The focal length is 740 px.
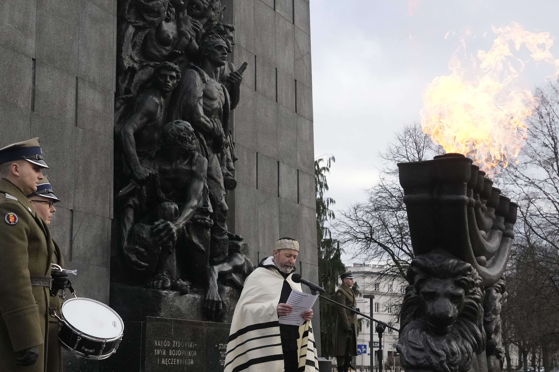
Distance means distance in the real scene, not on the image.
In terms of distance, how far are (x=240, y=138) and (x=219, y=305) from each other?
13.3 ft

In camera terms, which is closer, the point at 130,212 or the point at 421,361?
the point at 421,361

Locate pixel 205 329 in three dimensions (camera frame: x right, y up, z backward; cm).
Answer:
(-98, -189, -970)

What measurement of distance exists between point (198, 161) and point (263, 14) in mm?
5181

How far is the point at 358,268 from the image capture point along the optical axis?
67.9 meters

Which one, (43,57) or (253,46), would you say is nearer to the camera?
(43,57)

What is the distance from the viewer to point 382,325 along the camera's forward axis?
6899 mm

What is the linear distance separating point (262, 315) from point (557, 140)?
25.6 meters

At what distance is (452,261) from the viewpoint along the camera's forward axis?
4084 mm

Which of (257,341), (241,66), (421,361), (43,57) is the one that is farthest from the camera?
(241,66)

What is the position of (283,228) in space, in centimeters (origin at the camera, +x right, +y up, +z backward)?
(8, -83, -1438)

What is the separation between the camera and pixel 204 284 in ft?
34.6

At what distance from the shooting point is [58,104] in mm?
9504

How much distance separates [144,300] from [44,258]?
5319 millimetres

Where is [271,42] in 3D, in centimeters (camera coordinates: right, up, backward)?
(-18, 288, -1500)

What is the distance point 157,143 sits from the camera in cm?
1081

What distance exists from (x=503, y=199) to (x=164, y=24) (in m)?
7.14

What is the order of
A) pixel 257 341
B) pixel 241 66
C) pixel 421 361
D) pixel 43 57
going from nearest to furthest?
pixel 421 361, pixel 257 341, pixel 43 57, pixel 241 66

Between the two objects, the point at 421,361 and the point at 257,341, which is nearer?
the point at 421,361

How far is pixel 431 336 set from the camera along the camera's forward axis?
4025 millimetres

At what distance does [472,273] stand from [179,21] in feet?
27.8

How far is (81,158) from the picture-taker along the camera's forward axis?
383 inches

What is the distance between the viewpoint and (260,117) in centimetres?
1426
